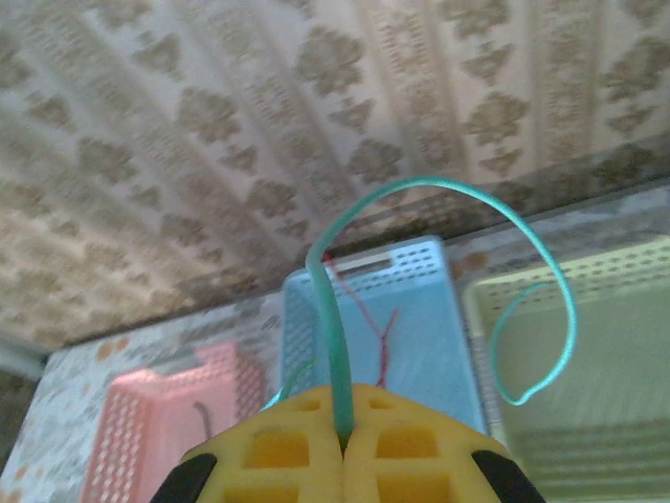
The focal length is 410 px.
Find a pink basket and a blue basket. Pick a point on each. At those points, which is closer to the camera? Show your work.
Pink basket: pixel (157, 416), depth ≈ 59.6 cm
Blue basket: pixel (405, 277), depth ≈ 53.8 cm
Comparison: 53.8 < 59.6
Closer to the camera: blue basket
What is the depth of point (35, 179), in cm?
48.2
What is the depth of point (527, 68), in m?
0.403
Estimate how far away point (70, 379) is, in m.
0.724
